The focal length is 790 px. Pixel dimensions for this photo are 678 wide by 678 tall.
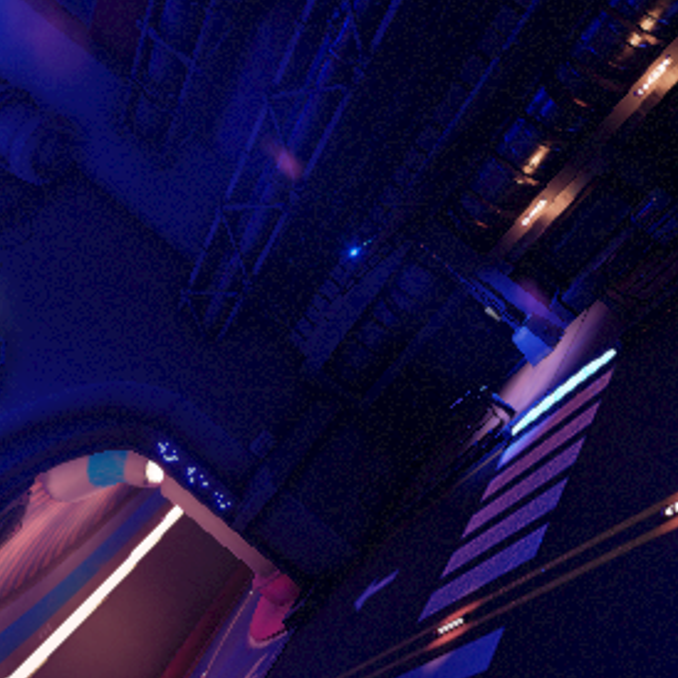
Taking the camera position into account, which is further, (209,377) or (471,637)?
(209,377)

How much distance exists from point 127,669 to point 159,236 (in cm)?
3607

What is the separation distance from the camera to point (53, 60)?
31343 mm

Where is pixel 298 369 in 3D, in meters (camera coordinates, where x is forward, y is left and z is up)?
(30.95, 1.48, -0.93)

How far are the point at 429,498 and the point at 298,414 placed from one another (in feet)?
24.0

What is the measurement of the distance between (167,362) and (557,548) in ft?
63.3

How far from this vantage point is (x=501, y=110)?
1882 centimetres

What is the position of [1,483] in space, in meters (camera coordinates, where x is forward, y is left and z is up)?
(30.13, 11.88, -4.80)

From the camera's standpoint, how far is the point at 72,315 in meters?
29.0

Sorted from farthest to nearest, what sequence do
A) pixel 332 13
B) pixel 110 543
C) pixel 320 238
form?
pixel 110 543
pixel 320 238
pixel 332 13

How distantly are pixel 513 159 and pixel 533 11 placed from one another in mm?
7573

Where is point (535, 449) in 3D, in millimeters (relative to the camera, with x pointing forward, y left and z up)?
(17873, -4412, -2304)

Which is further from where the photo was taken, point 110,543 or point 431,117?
point 110,543

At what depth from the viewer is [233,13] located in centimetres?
2593

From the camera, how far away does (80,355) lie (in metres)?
28.4

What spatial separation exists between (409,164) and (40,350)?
1447 cm

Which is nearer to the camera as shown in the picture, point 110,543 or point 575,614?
point 575,614

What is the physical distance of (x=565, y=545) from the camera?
12.7m

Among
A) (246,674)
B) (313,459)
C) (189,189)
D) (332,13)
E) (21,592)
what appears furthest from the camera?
(21,592)

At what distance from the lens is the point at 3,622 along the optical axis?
161 ft

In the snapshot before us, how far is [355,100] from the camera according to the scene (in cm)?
2090

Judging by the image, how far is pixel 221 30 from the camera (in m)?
26.4

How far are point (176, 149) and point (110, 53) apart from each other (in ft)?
17.6
